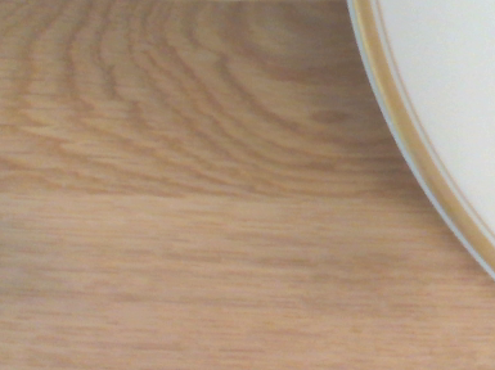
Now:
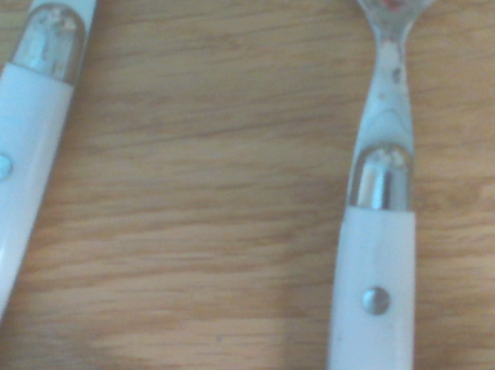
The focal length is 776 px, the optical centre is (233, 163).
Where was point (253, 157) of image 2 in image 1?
out of view
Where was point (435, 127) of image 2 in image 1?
out of view
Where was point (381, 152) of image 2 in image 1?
out of view
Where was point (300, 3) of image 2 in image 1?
out of view
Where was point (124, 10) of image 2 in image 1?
out of view
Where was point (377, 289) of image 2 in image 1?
out of view
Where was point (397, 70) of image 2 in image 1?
out of view
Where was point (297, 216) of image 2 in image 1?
out of view
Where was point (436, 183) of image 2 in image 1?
out of view
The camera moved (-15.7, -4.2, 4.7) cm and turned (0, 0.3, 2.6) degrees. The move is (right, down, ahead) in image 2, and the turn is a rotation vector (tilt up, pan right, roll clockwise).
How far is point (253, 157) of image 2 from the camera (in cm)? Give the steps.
In image 1: out of view, so can't triangulate
Estimated depth ≈ 15.6 cm
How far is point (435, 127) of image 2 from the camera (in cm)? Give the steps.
In image 1: out of view, so can't triangulate
Estimated depth ≈ 15.6 cm
